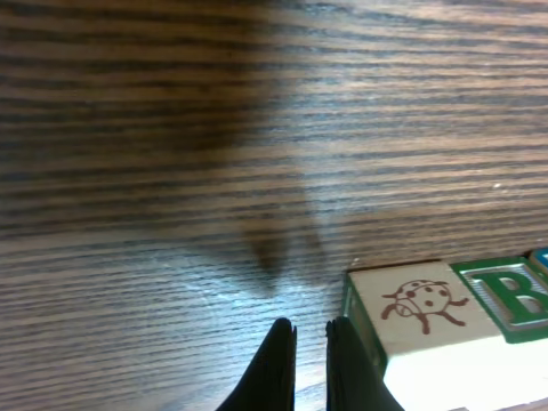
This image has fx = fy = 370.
Q1. Can you tell how far the ladybug drawing at pixel (425,308) is from the camera? Round it.
A1. Approximately 9 centimeters

Q2. need distance point (234,194) to point (454,275)
Round it.
A2. Approximately 7 centimeters

Q3. Point (454,275) or point (454,94), farther from camera?
A3. Point (454,275)

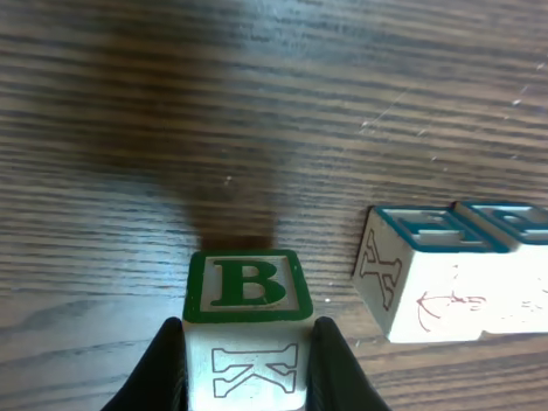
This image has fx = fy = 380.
Q4. Can you tell how far point (258,129) is from the camera? Round it.
A4. Approximately 11 centimeters

Q5. need distance the pale block at pixel (249,326) to point (91,227)
Round it.
A5. Approximately 6 centimeters

Q6. Point (90,286) or the pale block at pixel (249,326), farther from camera?
A6. Point (90,286)

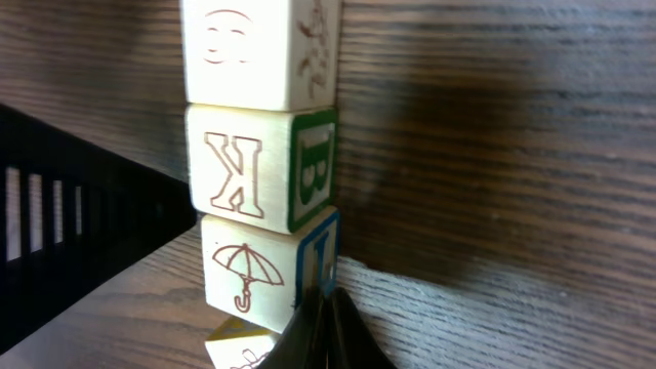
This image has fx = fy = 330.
Q7. Can you tell how far the umbrella block at pixel (251,269) is from the camera? Round it.
A7. Approximately 9 centimeters

Q8. need distance point (573,107) to the umbrella block at pixel (251,269)
Round it.
A8. Approximately 9 centimeters

Q9. Point (611,93) or point (469,341), farther from camera?
A9. Point (469,341)

